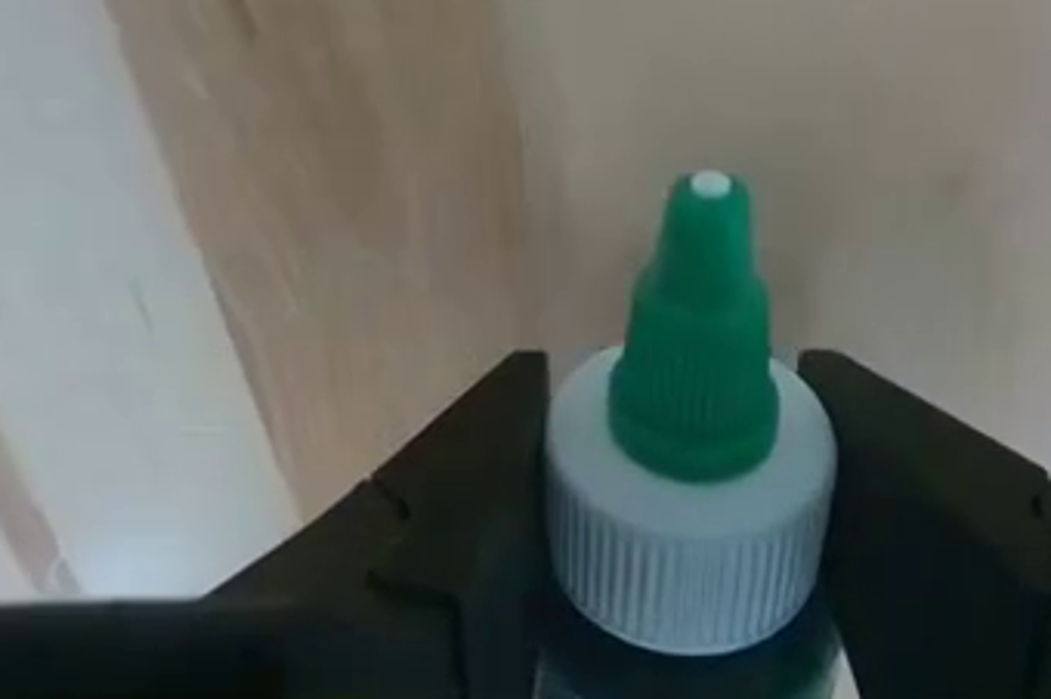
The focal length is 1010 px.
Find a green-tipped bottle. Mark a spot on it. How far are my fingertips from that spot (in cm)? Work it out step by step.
Where the fingertips would meet: at (674, 387), depth ≈ 10.9 cm
Green-tipped bottle: at (681, 456), depth ≈ 8.5 cm
Forward = object depth - fingertip depth = 8.5 - 10.9 = -2.4 cm
Right of the fingertips ≈ -0.2 cm
Down from the fingertips ≈ 0.2 cm
Distance = √(forward² + right² + down²) = √((-2.4)² + (-0.2)² + 0.2²) = 2.4 cm
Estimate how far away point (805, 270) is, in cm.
11.0
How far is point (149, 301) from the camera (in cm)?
11.7
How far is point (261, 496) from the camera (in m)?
0.132
